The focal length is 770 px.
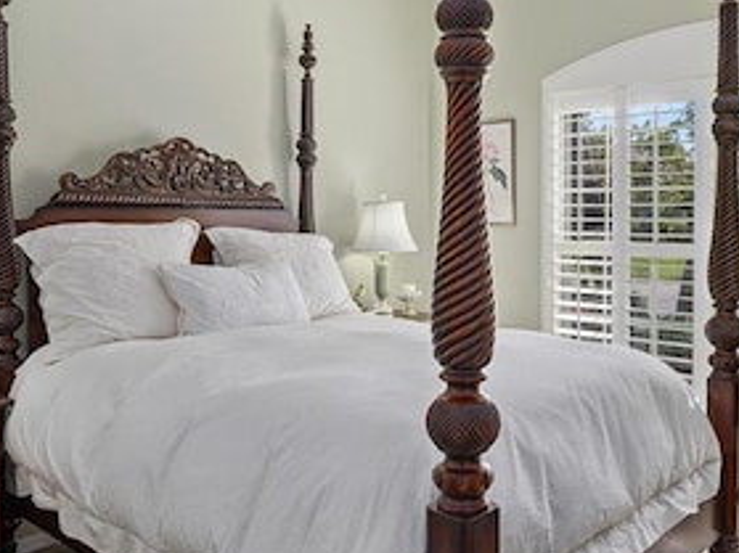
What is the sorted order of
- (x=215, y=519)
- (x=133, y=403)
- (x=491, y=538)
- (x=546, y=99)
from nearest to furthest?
(x=491, y=538) < (x=215, y=519) < (x=133, y=403) < (x=546, y=99)

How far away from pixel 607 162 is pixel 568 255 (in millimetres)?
591

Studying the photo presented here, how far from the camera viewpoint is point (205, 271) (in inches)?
124

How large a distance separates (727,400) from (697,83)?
1.88 meters

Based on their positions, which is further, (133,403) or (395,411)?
(133,403)

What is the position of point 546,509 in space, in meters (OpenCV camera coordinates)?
(0.42, 0.53, 1.77)

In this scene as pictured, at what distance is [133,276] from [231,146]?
3.88ft

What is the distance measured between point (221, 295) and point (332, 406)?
1317 millimetres

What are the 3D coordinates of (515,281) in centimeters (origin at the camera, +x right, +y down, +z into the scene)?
(92, 2, 469)

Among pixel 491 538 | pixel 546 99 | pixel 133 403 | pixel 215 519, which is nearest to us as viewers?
pixel 491 538

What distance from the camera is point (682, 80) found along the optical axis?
151 inches

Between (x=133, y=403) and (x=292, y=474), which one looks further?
(x=133, y=403)

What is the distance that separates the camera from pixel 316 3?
437 centimetres

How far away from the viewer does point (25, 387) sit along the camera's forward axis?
112 inches

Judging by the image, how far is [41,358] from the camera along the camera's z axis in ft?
9.57

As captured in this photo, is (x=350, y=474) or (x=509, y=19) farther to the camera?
(x=509, y=19)

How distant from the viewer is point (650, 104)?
398 centimetres

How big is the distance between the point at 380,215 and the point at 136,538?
250cm

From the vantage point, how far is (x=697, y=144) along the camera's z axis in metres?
3.82

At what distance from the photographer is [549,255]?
14.7 ft

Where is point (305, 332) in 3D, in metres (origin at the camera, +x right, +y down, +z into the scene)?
(-0.23, 0.20, 2.97)

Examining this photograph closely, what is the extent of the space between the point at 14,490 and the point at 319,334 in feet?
4.04

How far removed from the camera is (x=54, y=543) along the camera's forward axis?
3.43 meters
